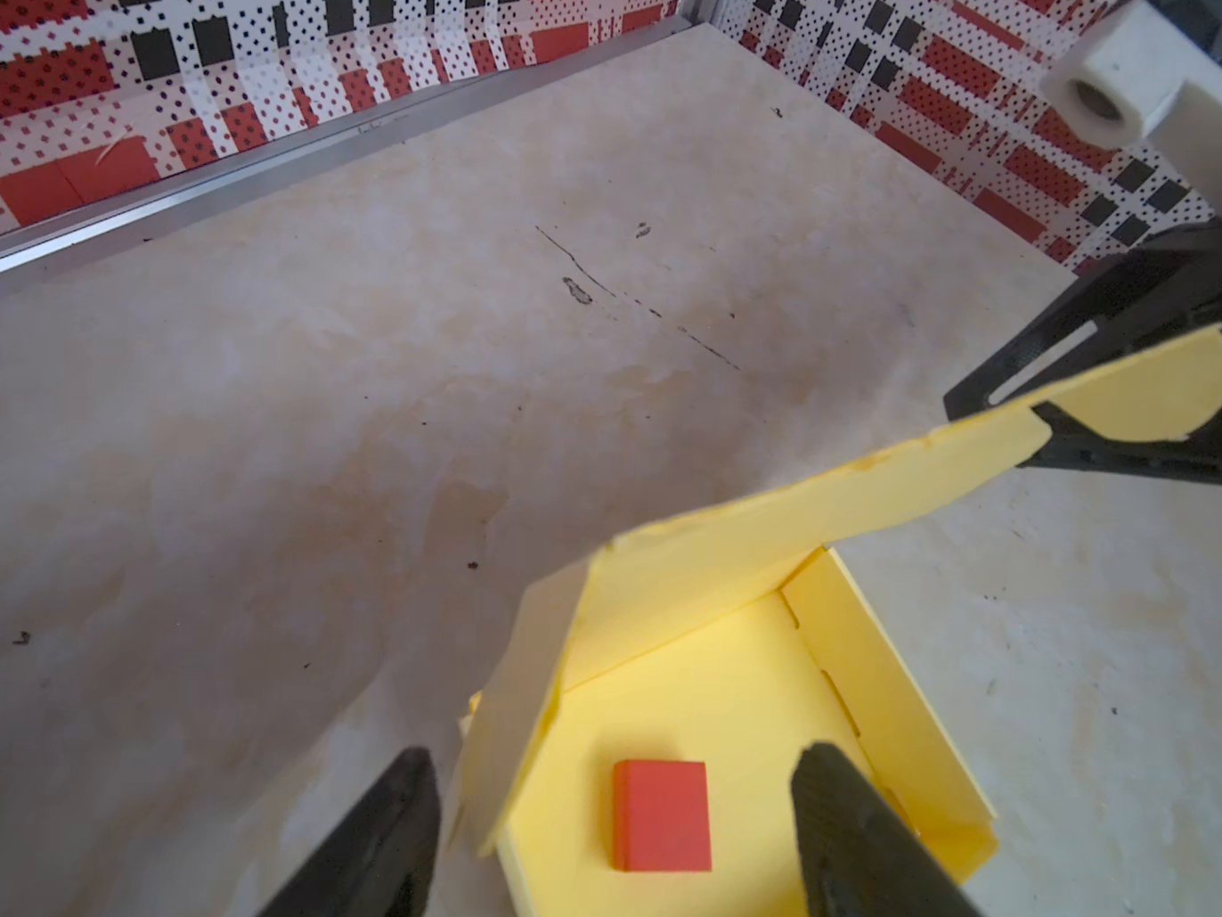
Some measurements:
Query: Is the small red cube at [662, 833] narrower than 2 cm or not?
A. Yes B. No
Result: B. No
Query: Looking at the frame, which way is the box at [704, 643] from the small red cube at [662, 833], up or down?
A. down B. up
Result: B. up
